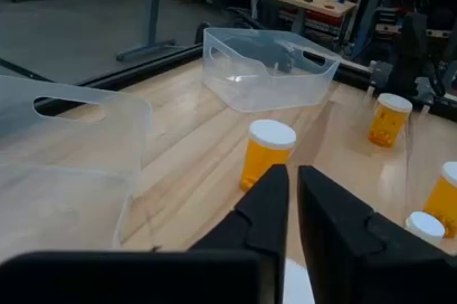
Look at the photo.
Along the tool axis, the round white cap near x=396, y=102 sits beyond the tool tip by 38 cm.
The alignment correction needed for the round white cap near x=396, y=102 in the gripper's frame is 17 cm to the right and 9 cm down.
